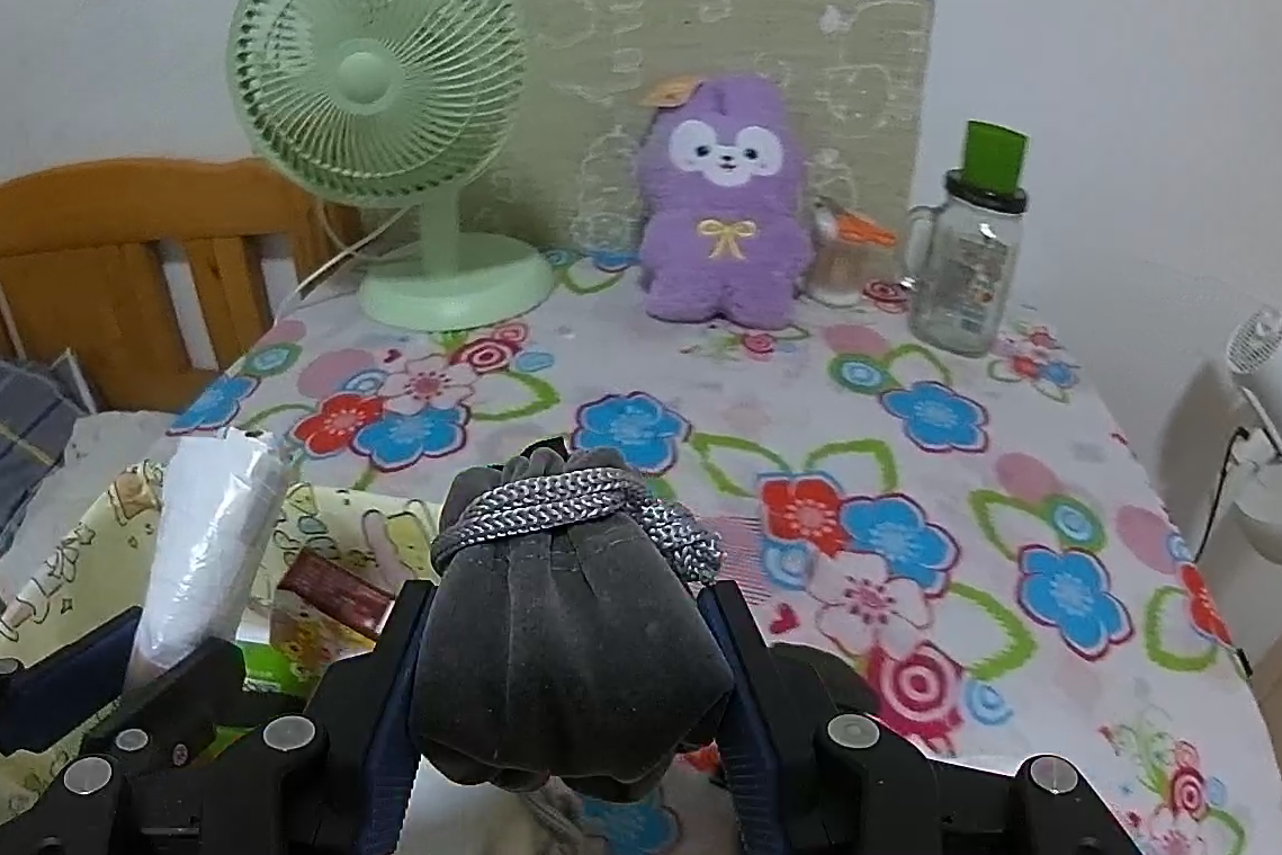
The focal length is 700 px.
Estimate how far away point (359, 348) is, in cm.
52.5
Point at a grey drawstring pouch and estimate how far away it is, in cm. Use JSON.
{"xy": [570, 667], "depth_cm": 9.2}
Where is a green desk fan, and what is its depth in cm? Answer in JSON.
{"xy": [395, 104], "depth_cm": 40.3}
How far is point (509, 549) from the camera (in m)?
0.109
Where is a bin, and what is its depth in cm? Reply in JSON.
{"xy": [57, 554], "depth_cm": 20.7}
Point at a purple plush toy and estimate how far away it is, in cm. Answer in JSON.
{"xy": [727, 216], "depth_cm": 50.9}
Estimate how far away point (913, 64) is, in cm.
51.1
